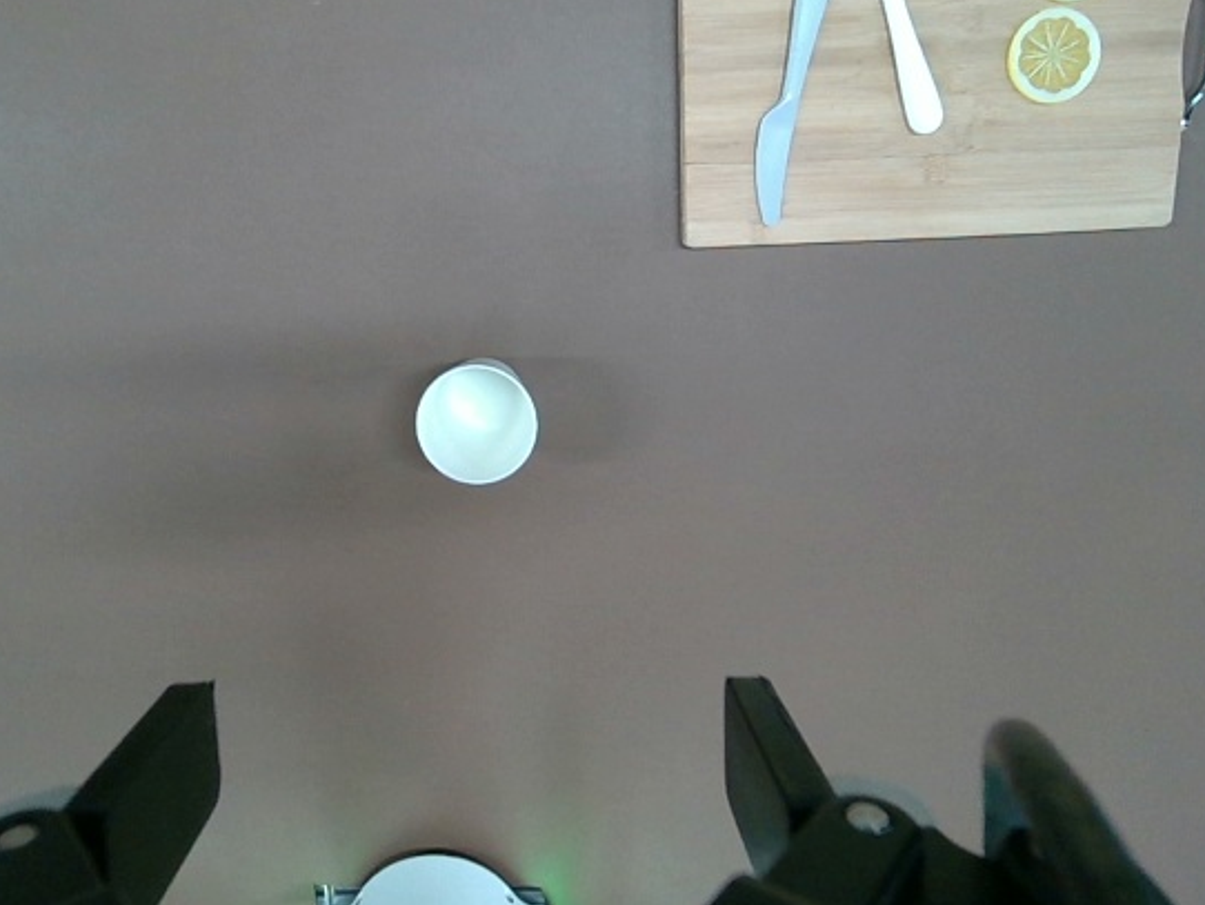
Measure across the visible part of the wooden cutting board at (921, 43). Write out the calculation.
Real span ~ 33.2 cm
Opposite edges: (679, 54), (1186, 33)
Apparent span = sqrt((1186 - 679)**2 + (54 - 33)**2) = 507 px
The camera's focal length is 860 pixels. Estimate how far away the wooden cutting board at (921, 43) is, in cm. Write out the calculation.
Depth = focal length * real span / apparent span = 860 * 33.2 / 507 = 56.3 cm
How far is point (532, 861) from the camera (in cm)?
69.8
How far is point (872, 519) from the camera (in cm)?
63.4
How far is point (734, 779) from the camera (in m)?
0.14
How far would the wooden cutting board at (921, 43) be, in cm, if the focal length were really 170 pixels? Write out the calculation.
Depth = focal length * real span / apparent span = 170 * 33.2 / 507 = 11.1 cm
